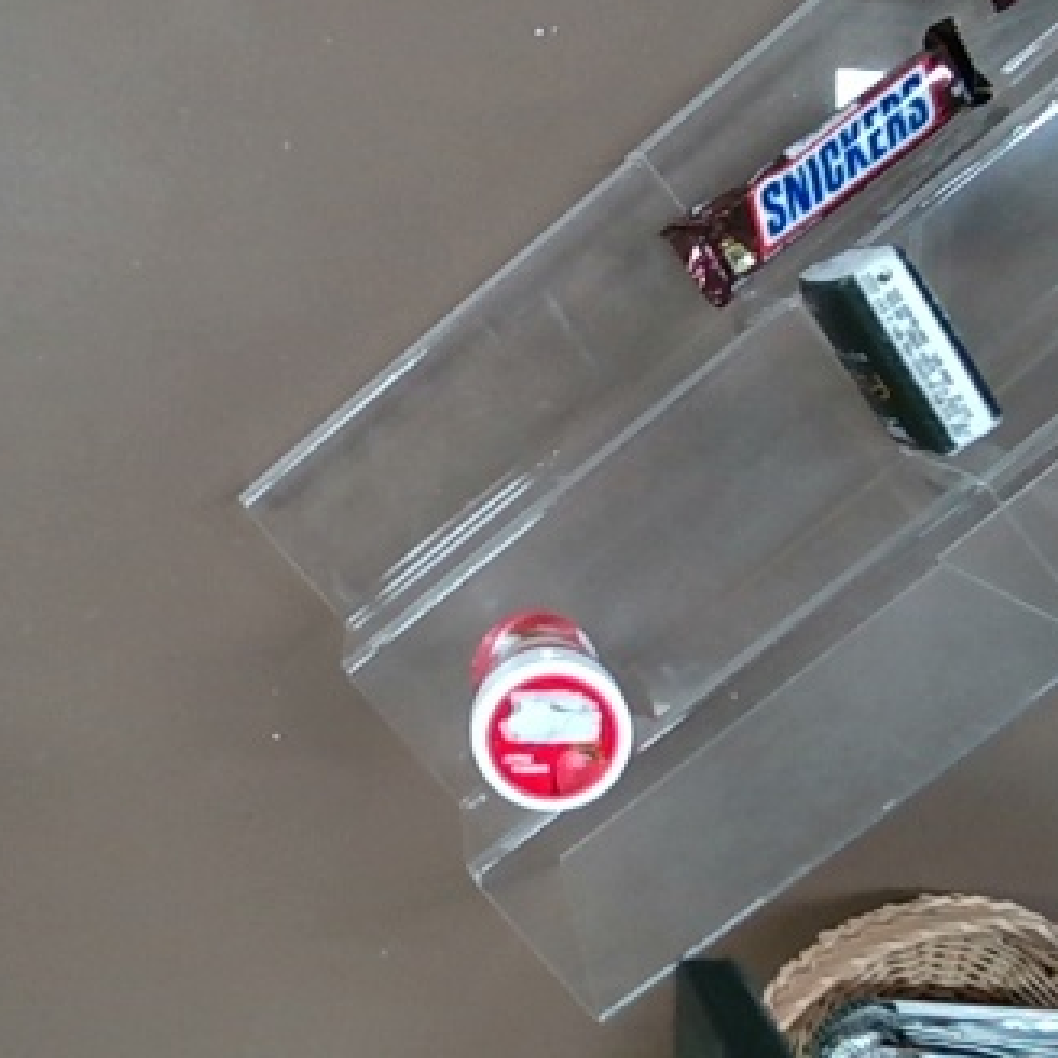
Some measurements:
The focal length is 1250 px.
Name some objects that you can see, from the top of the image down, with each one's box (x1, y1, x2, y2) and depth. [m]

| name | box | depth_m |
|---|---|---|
| chocolate bar | [663, 19, 993, 307] | 0.521 |
| white and red cup | [469, 612, 634, 812] | 0.425 |

